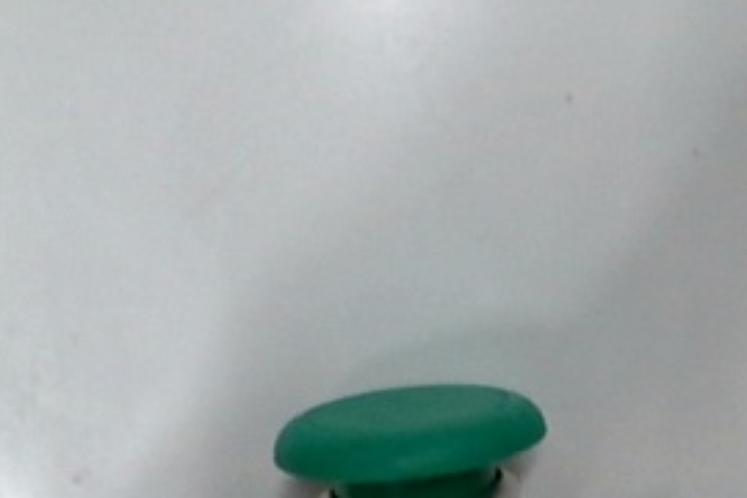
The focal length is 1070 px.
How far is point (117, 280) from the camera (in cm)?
18.1
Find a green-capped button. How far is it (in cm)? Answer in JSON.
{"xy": [399, 455], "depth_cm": 14.6}
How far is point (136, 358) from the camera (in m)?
0.18
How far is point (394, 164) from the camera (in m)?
0.18
